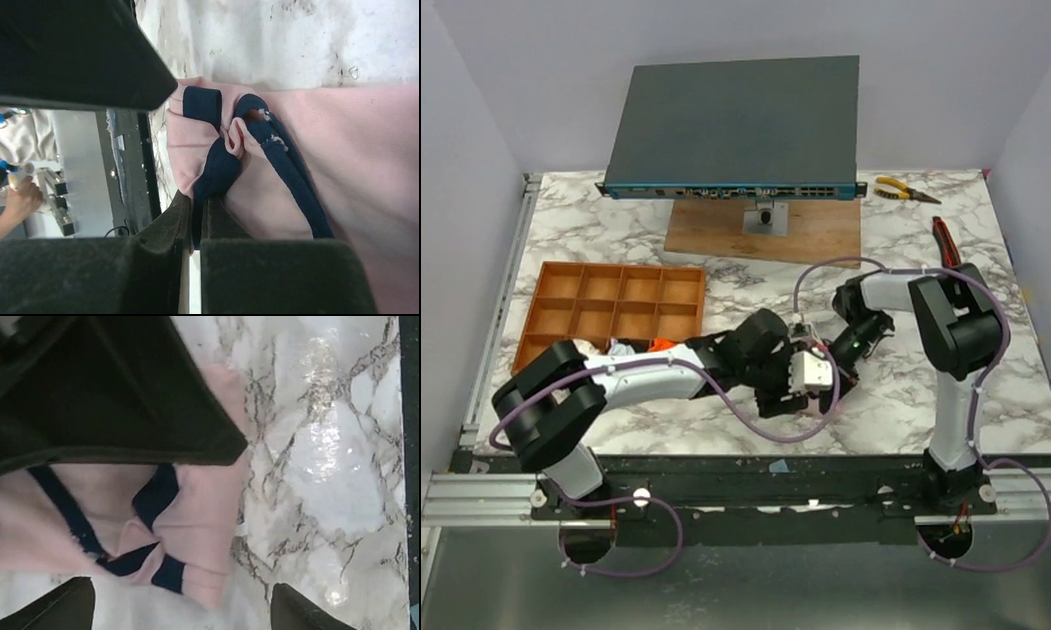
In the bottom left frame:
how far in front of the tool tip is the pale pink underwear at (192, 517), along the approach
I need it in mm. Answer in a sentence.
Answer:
The approach depth from the fingertips to the pale pink underwear at (192, 517) is about 40 mm.
